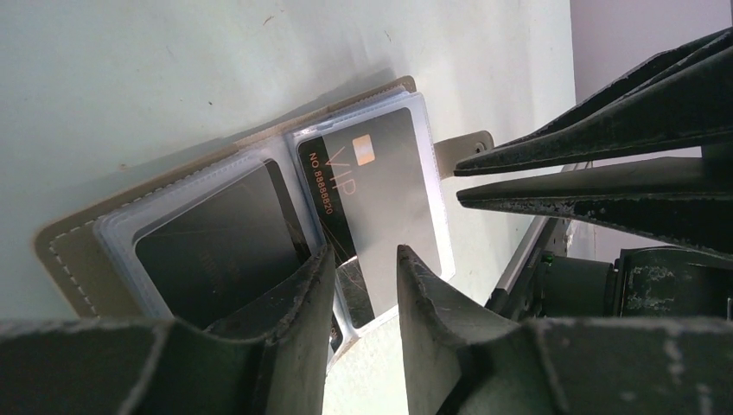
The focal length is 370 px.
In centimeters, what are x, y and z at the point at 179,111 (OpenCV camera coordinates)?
(-5.6, -2.9, 11.0)

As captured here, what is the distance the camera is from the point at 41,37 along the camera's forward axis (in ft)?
0.28

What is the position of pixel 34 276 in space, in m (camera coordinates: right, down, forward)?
(-0.079, 0.016, 0.087)

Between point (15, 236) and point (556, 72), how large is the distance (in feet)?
1.52

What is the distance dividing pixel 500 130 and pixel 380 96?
0.16 meters

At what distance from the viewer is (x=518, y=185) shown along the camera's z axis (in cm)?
11.6

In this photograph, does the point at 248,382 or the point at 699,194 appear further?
the point at 699,194

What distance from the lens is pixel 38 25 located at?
85 mm

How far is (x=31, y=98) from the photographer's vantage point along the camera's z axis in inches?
3.34

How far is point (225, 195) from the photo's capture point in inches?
4.41

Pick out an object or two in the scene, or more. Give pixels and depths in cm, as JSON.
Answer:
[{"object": "black card", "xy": [216, 238], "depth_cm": 11.0}, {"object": "dark grey VIP credit card", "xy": [389, 185], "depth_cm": 16.3}]

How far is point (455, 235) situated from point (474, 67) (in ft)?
0.38

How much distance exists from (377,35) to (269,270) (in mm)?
121

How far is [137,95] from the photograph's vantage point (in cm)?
10.1

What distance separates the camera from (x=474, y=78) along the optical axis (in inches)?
10.13

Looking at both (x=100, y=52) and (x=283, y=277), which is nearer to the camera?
(x=100, y=52)

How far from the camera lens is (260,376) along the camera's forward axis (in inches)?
2.01

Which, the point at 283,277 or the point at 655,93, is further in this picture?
the point at 283,277
